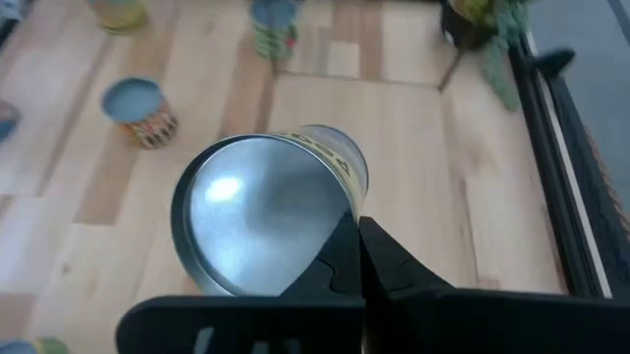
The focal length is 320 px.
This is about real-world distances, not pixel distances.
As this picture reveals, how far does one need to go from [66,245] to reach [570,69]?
706 millimetres

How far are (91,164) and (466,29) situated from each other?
525 mm

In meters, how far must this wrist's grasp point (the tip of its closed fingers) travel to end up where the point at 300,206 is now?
0.027

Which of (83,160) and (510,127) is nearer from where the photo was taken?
(83,160)

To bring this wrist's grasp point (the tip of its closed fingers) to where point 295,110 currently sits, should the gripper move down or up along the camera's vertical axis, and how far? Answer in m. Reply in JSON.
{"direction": "up", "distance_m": 0.112}

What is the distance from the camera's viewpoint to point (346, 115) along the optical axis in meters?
0.438

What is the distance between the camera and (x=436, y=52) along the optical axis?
0.506 meters

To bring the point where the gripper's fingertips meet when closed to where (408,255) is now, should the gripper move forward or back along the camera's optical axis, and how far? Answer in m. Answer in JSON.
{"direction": "back", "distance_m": 0.033}

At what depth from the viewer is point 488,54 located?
0.467 metres

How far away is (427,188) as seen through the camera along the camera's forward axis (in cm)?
38.8

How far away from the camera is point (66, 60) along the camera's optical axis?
0.451 m

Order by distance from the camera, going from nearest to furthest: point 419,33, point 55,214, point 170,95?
point 55,214 < point 170,95 < point 419,33

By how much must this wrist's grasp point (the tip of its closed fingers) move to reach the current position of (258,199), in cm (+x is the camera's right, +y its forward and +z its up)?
(-3.5, 1.9, 1.0)

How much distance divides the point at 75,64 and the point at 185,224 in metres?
0.474

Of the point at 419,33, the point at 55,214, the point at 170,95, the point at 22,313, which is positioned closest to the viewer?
the point at 22,313

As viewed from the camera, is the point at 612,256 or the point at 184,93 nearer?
the point at 612,256

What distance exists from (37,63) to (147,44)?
14.6 cm

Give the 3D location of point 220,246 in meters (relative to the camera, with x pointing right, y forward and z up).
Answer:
(-0.039, 0.128, -0.027)

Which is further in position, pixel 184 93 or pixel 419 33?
pixel 419 33

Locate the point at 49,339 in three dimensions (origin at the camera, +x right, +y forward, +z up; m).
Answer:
(-0.248, 0.290, -0.149)

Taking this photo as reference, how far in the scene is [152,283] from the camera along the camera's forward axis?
32.0 centimetres

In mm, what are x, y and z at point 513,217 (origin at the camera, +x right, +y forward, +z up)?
(231, 375, -47)

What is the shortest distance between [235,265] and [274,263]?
15mm

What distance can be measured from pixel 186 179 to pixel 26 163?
0.385m

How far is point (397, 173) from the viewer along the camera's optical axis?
39.6cm

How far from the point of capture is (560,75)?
0.469 metres

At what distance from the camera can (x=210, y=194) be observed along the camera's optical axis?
0.418 feet
